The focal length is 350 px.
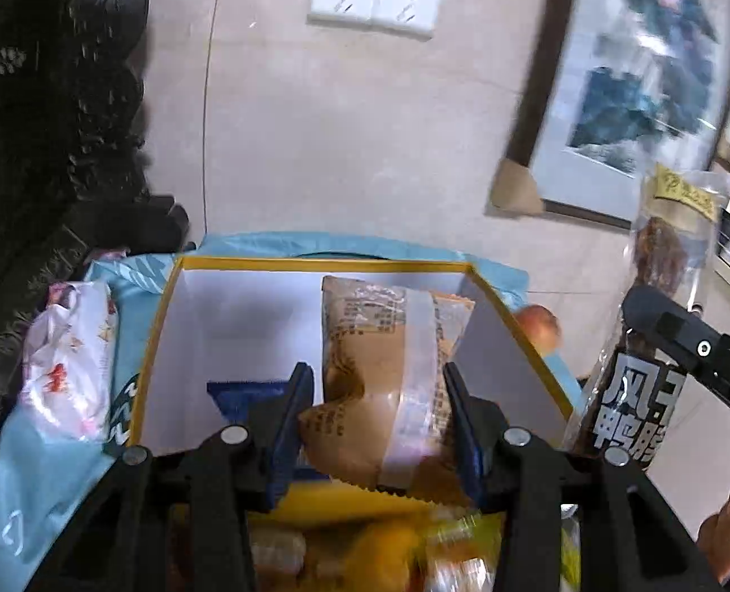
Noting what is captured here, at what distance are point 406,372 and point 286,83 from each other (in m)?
0.446

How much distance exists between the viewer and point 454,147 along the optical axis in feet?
1.626

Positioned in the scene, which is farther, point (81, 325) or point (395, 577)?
point (81, 325)

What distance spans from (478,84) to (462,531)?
558 mm

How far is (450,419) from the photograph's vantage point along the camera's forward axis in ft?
0.309

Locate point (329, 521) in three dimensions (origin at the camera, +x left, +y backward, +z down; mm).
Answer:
(27, -217, 168)

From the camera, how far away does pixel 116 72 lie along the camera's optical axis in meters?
0.268

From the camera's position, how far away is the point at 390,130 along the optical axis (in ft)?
1.532

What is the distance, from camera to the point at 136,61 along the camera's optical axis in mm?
322

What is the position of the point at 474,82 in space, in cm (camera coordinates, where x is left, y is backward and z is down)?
(-16.3, -42.9, -31.9)

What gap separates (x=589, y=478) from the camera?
0.204ft

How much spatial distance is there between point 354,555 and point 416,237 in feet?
1.666

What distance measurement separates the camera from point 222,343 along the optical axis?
37.9 cm

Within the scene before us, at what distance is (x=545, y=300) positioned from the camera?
30.16 inches

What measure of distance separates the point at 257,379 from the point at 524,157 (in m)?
0.499

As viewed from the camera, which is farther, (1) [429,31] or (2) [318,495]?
(1) [429,31]

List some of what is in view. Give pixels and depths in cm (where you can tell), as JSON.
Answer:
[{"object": "blue packet", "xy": [247, 394]}, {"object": "brown bread packet", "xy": [386, 369], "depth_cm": 10.0}, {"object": "white-pink packet", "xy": [69, 363]}]

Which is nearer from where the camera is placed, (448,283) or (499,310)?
(499,310)
